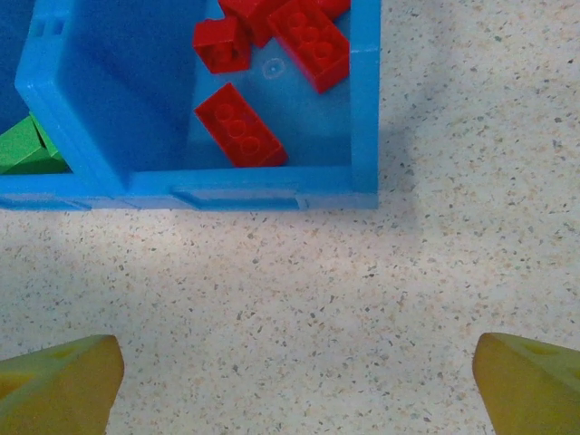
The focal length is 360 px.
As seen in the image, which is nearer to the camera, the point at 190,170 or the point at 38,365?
the point at 38,365

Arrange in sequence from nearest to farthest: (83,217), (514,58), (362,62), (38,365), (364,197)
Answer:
(38,365) < (362,62) < (364,197) < (514,58) < (83,217)

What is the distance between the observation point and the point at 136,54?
0.685 ft

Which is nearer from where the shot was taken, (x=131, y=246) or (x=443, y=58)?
(x=443, y=58)

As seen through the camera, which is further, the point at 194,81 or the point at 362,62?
the point at 194,81

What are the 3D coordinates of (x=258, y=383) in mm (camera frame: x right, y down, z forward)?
(-20, 99, 216)

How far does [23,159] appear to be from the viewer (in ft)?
0.836

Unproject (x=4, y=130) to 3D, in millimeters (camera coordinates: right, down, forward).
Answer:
(-231, -74, 284)

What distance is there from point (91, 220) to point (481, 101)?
0.289 meters

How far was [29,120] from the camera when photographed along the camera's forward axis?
260mm

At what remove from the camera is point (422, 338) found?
20.0 centimetres

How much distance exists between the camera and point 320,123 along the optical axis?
241 millimetres

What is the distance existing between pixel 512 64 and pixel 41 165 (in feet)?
1.106

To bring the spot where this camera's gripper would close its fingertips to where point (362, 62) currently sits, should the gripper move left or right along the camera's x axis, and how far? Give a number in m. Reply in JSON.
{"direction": "right", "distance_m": 0.024}

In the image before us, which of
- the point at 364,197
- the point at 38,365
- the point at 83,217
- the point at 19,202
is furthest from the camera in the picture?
the point at 83,217

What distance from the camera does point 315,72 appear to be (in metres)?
0.236

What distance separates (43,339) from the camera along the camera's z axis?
25.8 centimetres

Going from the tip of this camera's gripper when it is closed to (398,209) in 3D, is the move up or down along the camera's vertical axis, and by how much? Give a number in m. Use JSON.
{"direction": "up", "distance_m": 0.042}

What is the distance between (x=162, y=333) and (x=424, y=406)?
0.168 metres

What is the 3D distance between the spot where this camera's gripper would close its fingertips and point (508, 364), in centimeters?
5.0

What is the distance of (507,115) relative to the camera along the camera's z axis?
0.712 feet

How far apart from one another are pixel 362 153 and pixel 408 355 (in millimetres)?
120

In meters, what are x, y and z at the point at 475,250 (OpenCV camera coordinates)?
(0.106, 0.017, 0.204)

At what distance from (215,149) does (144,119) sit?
0.053m

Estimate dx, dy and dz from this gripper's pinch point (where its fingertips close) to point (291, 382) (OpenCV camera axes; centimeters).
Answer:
(-0.1, 6.2, 11.8)

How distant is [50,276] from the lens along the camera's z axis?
269 millimetres

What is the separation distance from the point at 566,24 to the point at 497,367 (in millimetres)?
243
